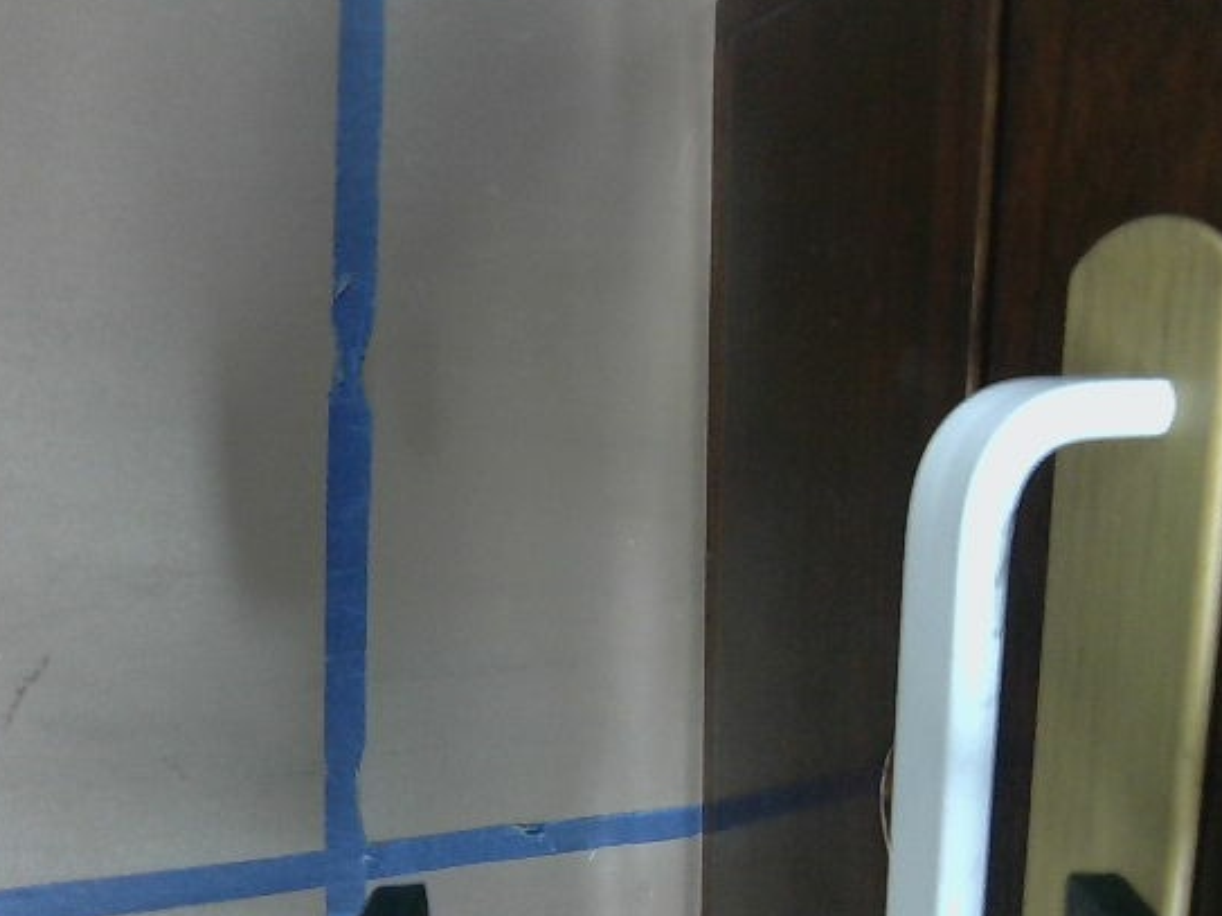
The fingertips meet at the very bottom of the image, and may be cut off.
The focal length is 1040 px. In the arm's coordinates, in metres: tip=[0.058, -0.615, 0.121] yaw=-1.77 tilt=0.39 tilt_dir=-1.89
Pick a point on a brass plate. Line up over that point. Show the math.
Brass plate: pixel (1162, 660)
Where the gripper would land: (522, 671)
Error right in the image ~ 0.049 m
Error up in the image ~ 0.041 m
Image right, in the arm's axes = (cos(yaw), sin(yaw)) = (cos(-1.77), sin(-1.77)) = (-0.198, -0.980)
Image up, in the arm's axes = (-sin(yaw), cos(yaw)) = (0.980, -0.198)
Move = error right * image right + error up * image up = 0.049 * (-0.198, -0.980) + 0.041 * (0.980, -0.198) = (0.030, -0.056) m
New position = tip + move = (0.058, -0.615) + (0.030, -0.056) = (0.088, -0.671) m
Distance to move = sqrt(0.030**2 + (-0.056)**2) = 0.064 m
Lined up before moving (within 0.02 m)? 0.064 >= 0.02, so no
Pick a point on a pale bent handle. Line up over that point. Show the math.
Pale bent handle: pixel (957, 728)
Where the gripper would land: (522, 671)
Error right in the image ~ 0.019 m
Error up in the image ~ 0.034 m (measured in the arm's xy plane; from this camera angle, the point appears below the landing spot)
Image right, in the arm's axes = (cos(yaw), sin(yaw)) = (cos(-1.77), sin(-1.77)) = (-0.198, -0.980)
Image up, in the arm's axes = (-sin(yaw), cos(yaw)) = (0.980, -0.198)
Move = error right * image right + error up * image up = 0.019 * (-0.198, -0.980) + 0.034 * (0.980, -0.198) = (0.030, -0.025) m
New position = tip + move = (0.058, -0.615) + (0.030, -0.025) = (0.088, -0.640) m
Distance to move = sqrt(0.030**2 + (-0.025)**2) = 0.039 m
Lined up before moving (within 0.02 m)? 0.039 >= 0.02, so no
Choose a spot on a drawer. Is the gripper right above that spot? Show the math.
Drawer: pixel (831, 548)
Where the gripper would land: (522, 671)
Error right in the image ~ 0.053 m
Error up in the image ~ 0.041 m
Image right, in the arm's axes = (cos(yaw), sin(yaw)) = (cos(-1.77), sin(-1.77)) = (-0.198, -0.980)
Image up, in the arm's axes = (-sin(yaw), cos(yaw)) = (0.980, -0.198)
Move = error right * image right + error up * image up = 0.053 * (-0.198, -0.980) + 0.041 * (0.980, -0.198) = (0.030, -0.060) m
New position = tip + move = (0.058, -0.615) + (0.030, -0.060) = (0.088, -0.675) m
Distance to move = sqrt(0.030**2 + (-0.060)**2) = 0.067 m
Lined up (within 0.02 m)? 0.067 >= 0.02, so no
